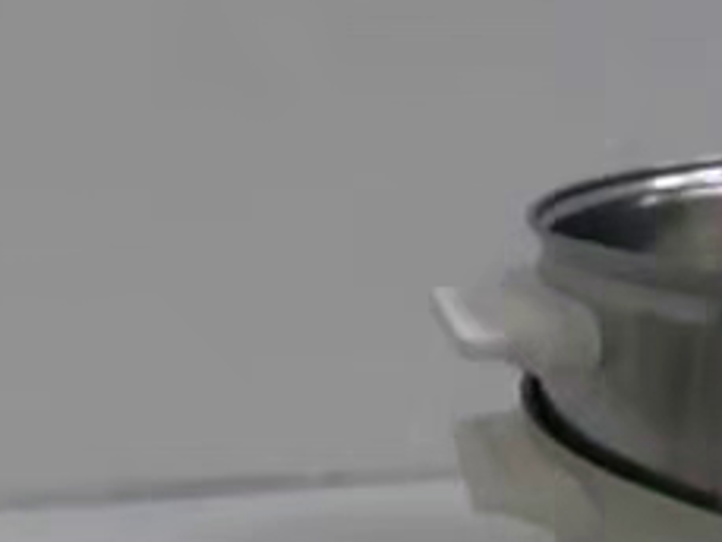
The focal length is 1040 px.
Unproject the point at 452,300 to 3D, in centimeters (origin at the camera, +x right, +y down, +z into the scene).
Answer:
(3.2, 1.2, 39.8)

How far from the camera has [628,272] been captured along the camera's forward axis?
33.2 cm

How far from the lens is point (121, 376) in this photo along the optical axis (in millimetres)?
683

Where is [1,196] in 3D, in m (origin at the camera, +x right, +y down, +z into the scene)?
(-0.233, -0.049, 0.652)

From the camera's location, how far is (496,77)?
2.211 ft

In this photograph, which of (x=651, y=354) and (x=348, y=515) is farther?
(x=348, y=515)

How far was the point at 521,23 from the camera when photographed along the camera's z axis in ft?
2.195

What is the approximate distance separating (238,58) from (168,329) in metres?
0.178

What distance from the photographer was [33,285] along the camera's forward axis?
665 mm

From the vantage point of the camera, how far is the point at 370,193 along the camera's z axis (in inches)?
26.73

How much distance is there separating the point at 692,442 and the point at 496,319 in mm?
76

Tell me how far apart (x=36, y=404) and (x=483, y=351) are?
1.367 ft

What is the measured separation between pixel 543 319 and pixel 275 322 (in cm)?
34.7

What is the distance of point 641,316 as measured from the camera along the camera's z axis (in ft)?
1.087

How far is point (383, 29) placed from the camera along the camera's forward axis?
0.660 meters

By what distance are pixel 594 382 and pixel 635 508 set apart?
42 millimetres

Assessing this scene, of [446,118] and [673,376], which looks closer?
[673,376]

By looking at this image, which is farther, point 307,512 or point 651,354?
point 307,512

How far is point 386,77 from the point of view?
666 millimetres

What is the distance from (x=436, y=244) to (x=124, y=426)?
0.240 m

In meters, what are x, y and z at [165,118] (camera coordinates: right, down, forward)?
(-0.124, -0.096, 0.654)
